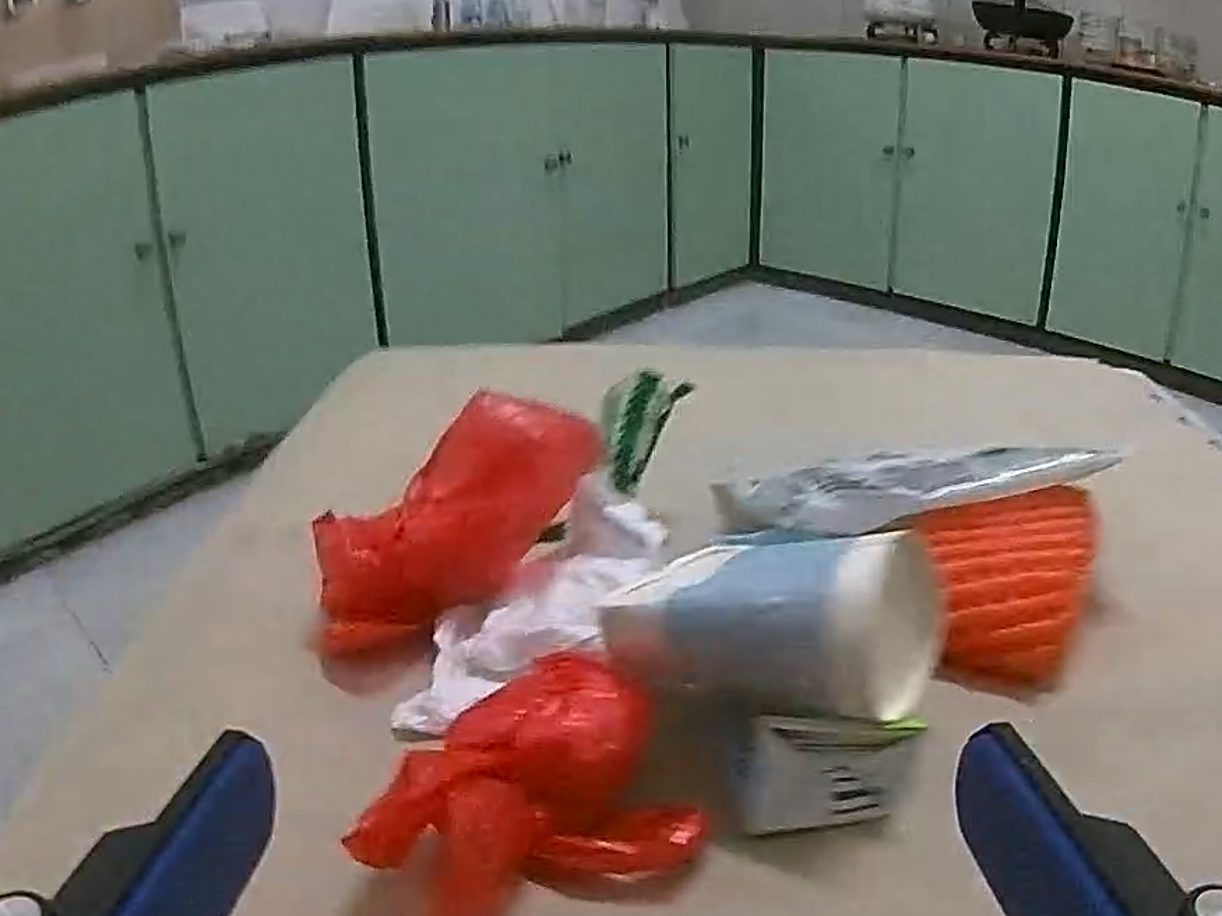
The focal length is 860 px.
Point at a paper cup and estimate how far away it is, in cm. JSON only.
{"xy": [784, 629], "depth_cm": 20.1}
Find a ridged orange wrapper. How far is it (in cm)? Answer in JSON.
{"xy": [1014, 587], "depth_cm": 25.9}
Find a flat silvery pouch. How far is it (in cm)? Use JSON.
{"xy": [909, 472], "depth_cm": 29.9}
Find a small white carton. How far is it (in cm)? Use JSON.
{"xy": [826, 775], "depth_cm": 21.3}
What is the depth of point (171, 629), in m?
0.298
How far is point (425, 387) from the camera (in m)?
0.511
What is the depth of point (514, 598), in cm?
27.7
